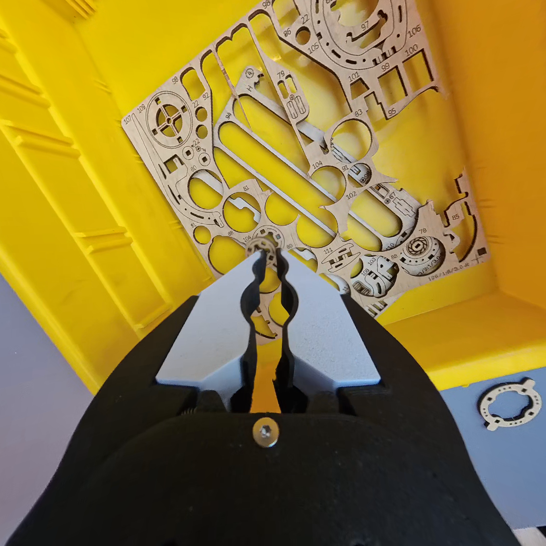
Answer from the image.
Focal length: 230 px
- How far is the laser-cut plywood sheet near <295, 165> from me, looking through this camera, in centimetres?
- about 14 centimetres
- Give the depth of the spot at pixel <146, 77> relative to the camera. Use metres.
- about 0.14 metres
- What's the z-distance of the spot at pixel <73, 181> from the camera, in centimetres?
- about 10 centimetres
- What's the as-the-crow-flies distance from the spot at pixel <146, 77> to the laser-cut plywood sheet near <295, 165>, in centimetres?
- about 11 centimetres
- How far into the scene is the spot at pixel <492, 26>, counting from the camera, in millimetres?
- about 97 millimetres
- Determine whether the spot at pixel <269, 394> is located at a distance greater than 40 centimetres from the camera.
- nope
